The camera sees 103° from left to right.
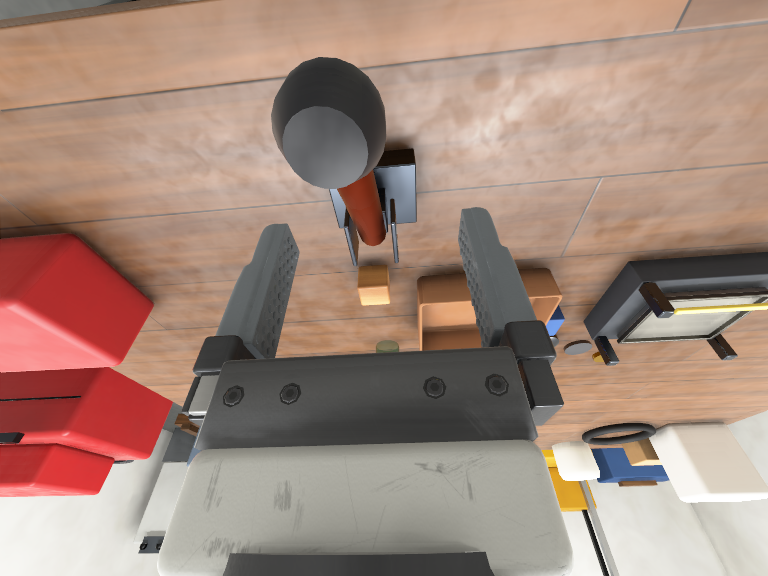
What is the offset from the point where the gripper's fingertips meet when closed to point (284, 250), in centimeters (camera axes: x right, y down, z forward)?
(-3.5, 0.9, -0.9)

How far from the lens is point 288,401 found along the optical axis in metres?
0.07

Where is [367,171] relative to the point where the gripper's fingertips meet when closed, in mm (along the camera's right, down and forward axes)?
(-4, -32, 18)

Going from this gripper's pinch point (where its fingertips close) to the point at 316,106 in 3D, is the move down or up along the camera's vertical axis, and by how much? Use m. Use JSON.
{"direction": "up", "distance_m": 0.046}

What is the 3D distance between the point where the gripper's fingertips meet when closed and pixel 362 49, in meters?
0.24

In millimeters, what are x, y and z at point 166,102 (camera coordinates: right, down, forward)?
(-220, -188, 310)

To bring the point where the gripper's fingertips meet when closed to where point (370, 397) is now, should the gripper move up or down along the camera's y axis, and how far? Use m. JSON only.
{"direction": "down", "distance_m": 0.047}

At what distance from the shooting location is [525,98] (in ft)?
1.02

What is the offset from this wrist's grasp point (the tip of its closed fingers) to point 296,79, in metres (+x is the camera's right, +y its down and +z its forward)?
(-0.031, -0.059, -0.006)

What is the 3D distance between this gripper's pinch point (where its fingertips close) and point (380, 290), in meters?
0.35

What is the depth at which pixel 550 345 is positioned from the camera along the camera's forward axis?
0.256 ft

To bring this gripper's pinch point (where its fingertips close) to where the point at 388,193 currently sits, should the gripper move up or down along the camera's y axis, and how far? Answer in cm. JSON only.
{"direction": "up", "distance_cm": 8.5}

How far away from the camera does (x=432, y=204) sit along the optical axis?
40.8 centimetres

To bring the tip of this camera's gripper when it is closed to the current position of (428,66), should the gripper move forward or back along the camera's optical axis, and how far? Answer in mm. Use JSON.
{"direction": "forward", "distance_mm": 160}

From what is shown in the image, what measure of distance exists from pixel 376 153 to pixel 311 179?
1.26 inches

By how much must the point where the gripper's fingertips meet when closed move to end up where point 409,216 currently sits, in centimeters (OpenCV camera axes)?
(3.5, -6.5, 25.2)

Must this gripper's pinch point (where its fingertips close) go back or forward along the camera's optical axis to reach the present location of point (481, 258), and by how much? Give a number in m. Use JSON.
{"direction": "back", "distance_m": 0.027}

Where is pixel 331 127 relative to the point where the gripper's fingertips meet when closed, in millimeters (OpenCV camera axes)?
(-17, -41, -5)

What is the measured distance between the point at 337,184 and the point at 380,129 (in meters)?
0.03

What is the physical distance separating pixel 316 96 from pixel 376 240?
190 millimetres
